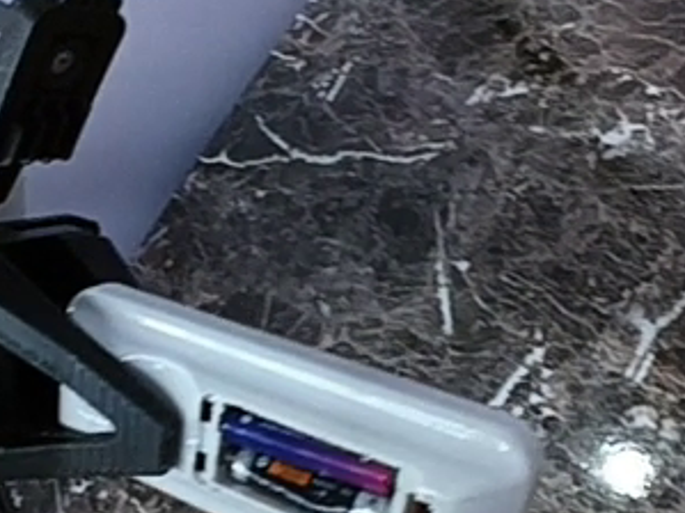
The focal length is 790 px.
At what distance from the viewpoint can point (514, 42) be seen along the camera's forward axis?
501 millimetres

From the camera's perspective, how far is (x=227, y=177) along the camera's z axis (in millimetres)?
652

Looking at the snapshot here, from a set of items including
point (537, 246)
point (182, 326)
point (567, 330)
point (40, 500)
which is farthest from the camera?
point (40, 500)

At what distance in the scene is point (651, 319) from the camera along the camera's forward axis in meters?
0.34

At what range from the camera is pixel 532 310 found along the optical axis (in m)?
0.39

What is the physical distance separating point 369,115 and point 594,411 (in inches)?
11.68

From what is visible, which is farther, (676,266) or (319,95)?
(319,95)

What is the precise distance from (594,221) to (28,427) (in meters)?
0.29

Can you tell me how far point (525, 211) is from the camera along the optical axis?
42.2 centimetres

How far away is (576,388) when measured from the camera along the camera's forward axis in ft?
1.15

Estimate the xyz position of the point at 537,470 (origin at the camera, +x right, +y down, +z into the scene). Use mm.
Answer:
(41, 44, 156)

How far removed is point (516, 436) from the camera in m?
0.16

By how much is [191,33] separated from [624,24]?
0.41 metres

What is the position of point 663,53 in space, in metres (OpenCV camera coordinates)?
(0.180, -0.119, 0.413)

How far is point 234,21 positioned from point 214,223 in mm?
227

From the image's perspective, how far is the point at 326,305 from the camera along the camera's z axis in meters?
0.49

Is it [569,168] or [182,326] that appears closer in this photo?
[182,326]

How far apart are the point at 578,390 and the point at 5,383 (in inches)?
9.90

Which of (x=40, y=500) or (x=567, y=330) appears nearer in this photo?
(x=567, y=330)

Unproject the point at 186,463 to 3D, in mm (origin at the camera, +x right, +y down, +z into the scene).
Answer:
(-38, 50, 184)

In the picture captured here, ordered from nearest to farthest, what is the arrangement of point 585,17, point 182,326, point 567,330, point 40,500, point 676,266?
point 182,326
point 676,266
point 567,330
point 585,17
point 40,500

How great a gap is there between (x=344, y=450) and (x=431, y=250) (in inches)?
11.56

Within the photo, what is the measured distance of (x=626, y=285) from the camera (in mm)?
358
